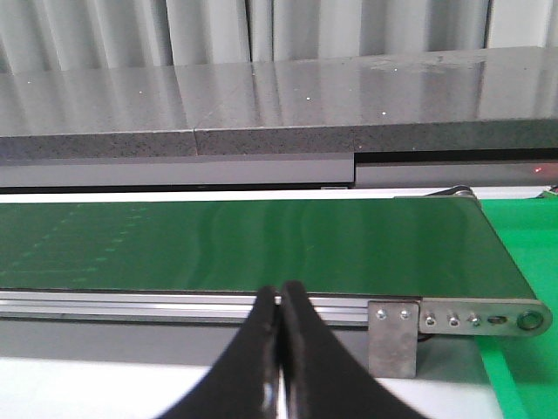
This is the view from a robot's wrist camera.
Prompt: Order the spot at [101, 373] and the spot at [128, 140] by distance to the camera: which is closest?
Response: the spot at [101, 373]

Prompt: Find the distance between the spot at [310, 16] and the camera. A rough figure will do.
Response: 1.15 m

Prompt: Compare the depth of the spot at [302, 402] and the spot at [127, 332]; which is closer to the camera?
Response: the spot at [302, 402]

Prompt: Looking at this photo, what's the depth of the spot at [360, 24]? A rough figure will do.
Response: 1.14 m

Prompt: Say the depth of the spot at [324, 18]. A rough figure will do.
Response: 1.15 m

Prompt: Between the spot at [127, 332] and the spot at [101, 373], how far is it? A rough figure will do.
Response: 0.05 m

